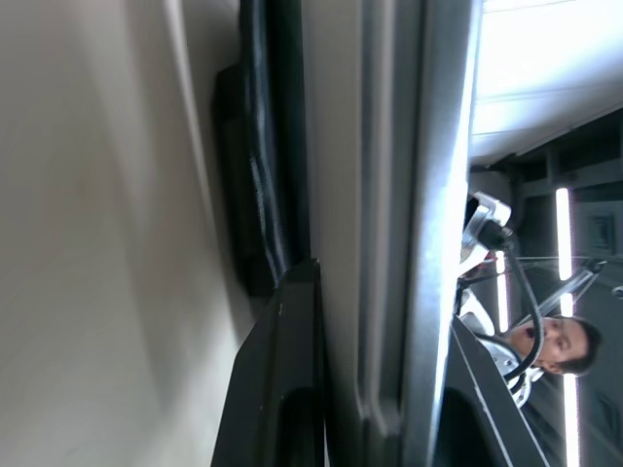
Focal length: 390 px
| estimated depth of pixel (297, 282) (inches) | 3 |
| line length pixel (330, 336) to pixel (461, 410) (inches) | 1 |
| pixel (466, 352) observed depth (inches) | 3 |
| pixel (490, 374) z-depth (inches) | 3 |
